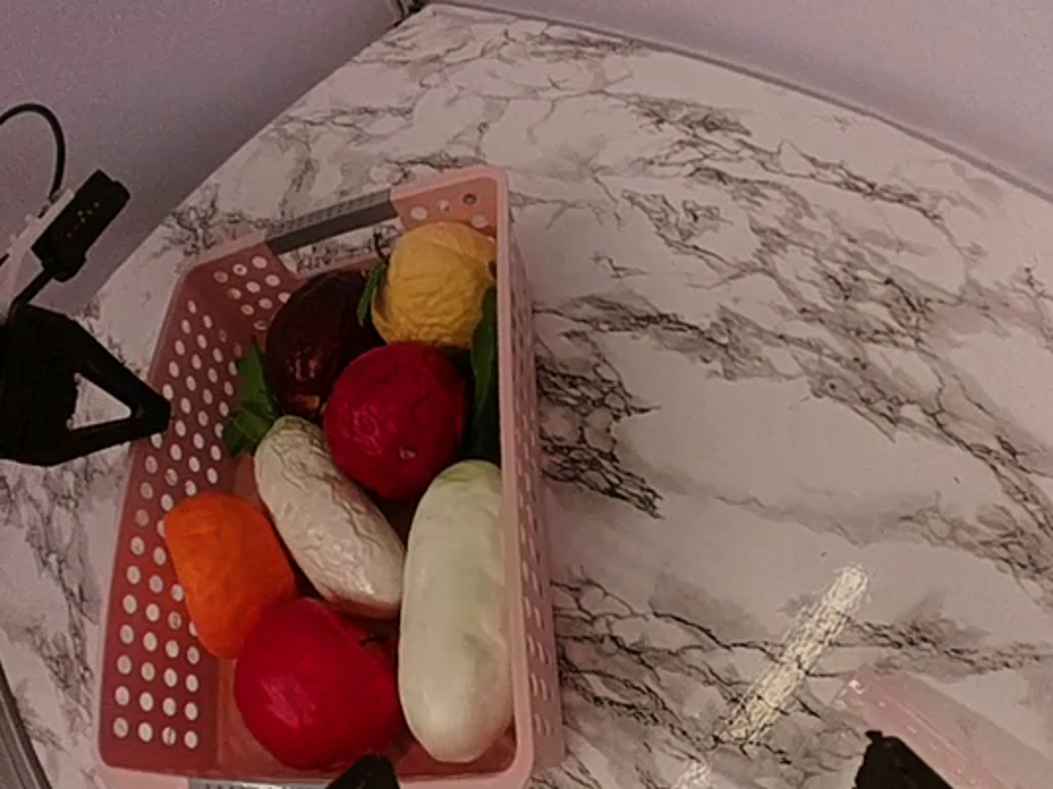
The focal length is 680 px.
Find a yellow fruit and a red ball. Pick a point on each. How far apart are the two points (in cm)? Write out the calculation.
Yellow fruit: pixel (426, 302), depth ~ 30.7 cm
Red ball: pixel (397, 411), depth ~ 28.9 cm
Gap in the image plane ~ 5.2 cm
Depth gap = 30.7 - 28.9 = 1.8 cm
Total distance = sqrt(gap in the image plane**2 + depth gap**2) = sqrt(5.2**2 + 1.8**2) = 5.5 cm
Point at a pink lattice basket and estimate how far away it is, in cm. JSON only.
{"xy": [172, 738], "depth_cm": 25.5}
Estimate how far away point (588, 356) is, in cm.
36.3
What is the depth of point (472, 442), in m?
0.313
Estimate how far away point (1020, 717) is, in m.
0.244
